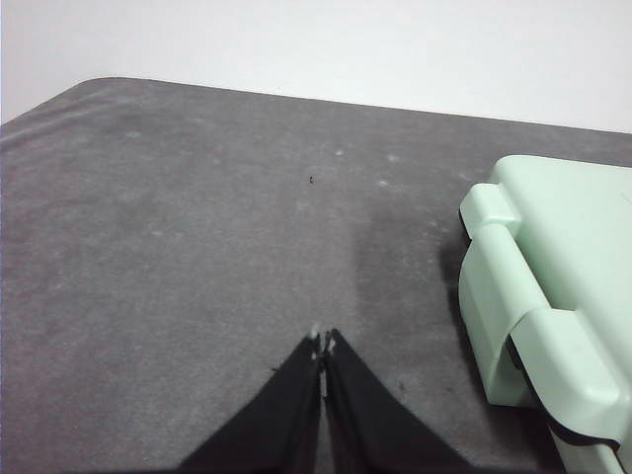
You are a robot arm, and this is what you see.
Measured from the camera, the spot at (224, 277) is 31.8 cm away.
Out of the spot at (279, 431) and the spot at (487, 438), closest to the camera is the spot at (279, 431).
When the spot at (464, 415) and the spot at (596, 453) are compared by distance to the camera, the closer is the spot at (596, 453).
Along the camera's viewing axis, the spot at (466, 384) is 26.0 cm out.
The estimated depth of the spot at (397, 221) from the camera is 40.7 cm.
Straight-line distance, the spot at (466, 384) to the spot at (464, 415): 2.2 cm.
